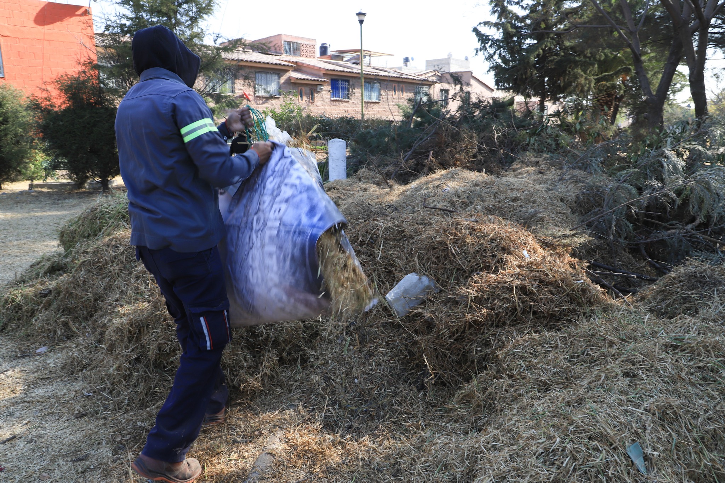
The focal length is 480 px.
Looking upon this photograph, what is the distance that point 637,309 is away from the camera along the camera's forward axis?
2623mm

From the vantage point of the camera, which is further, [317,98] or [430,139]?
[317,98]

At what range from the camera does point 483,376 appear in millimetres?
2408

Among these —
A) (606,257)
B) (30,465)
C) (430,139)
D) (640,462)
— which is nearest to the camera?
(640,462)

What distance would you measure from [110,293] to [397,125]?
516 centimetres

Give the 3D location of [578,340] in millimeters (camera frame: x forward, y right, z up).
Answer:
(2367, 1073, -491)

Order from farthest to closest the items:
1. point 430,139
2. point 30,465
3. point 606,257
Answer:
point 430,139 > point 606,257 > point 30,465

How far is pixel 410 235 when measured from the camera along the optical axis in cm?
337

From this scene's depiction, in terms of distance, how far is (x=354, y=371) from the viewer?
264 centimetres

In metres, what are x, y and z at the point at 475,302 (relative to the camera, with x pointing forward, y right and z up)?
(2.67, 0.63, -0.34)

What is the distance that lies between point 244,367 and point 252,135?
4.20 feet

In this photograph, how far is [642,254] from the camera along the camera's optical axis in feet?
12.7

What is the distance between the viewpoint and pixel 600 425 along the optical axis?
1.74 m

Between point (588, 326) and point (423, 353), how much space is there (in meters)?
0.87

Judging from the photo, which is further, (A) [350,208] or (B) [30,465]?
(A) [350,208]

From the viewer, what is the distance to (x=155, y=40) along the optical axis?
74.9 inches

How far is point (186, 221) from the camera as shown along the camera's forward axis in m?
1.84

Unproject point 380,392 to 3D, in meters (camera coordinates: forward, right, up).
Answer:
(2.55, 0.10, -0.81)

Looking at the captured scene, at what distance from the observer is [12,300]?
3896mm

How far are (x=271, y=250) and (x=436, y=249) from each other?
1379 mm

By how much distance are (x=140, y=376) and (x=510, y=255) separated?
7.60 feet

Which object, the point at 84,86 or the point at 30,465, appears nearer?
the point at 30,465

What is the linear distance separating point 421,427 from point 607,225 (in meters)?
2.47
